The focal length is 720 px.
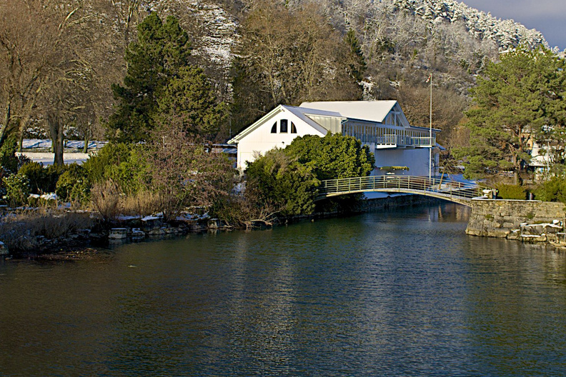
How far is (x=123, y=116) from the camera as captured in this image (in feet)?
147

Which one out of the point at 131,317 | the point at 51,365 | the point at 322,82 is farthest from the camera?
the point at 322,82

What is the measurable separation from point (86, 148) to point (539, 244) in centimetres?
3135

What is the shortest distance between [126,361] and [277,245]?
58.7ft

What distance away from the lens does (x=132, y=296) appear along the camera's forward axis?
824 inches

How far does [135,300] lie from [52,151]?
3969 centimetres

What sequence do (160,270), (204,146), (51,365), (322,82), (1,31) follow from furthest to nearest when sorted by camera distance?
1. (322,82)
2. (204,146)
3. (1,31)
4. (160,270)
5. (51,365)

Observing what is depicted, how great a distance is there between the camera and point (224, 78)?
235 ft

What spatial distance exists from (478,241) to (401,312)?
17105mm

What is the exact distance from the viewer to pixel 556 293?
22392 millimetres

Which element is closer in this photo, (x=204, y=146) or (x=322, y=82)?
(x=204, y=146)

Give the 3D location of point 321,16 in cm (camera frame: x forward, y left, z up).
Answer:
(7853, -433, 1909)

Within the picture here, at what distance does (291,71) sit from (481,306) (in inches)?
1957

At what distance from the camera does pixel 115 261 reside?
26.8 m

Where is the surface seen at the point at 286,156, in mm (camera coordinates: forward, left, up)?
(44952, -272, 2055)

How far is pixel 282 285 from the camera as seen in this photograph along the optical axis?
23219 millimetres

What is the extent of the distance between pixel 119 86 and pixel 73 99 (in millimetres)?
4010

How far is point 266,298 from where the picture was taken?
21.2 metres

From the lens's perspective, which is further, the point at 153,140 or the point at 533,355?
the point at 153,140

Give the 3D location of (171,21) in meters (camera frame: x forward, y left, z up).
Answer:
(45.84, 7.12, 10.69)

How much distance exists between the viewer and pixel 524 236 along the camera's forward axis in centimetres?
3647

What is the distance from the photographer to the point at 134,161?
37581 mm

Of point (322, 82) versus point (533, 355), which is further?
point (322, 82)
